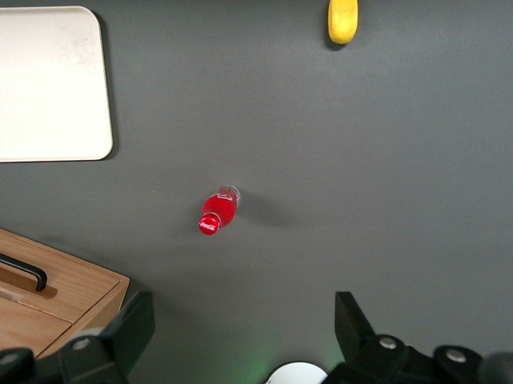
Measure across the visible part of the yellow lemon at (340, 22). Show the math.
Physical size ≈ 4.7 cm
Edges: (327, 22), (357, 22)
Apparent size = 357 - 327 = 30 px
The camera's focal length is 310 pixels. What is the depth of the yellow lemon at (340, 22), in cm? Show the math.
Distance = focal length × physical size / apparent size = 310 × 4.7 / 30 = 48.6 cm
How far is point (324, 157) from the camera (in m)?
0.590
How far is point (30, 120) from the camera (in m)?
0.582
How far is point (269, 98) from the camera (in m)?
0.570
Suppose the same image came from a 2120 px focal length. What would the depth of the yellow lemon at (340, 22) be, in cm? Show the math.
Distance = focal length × physical size / apparent size = 2120 × 4.7 / 30 = 332.1 cm
